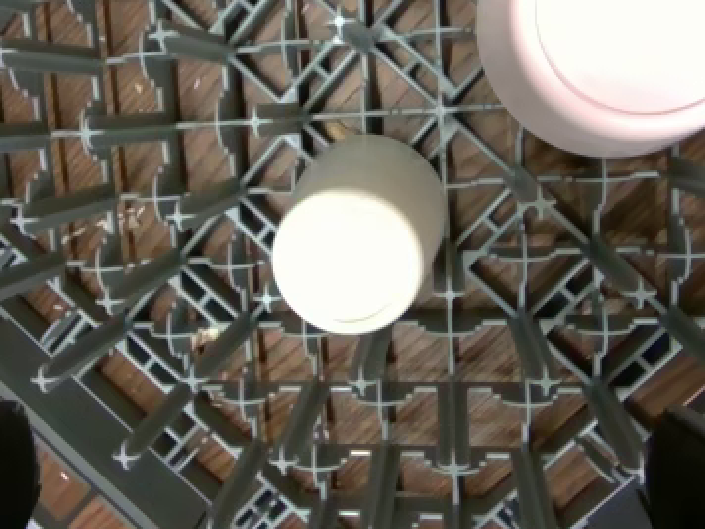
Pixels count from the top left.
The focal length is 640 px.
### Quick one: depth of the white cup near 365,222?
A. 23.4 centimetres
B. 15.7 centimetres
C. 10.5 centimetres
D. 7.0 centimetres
A

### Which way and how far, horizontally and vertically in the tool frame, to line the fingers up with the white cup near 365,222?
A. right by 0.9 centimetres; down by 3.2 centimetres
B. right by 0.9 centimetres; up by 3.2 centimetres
A

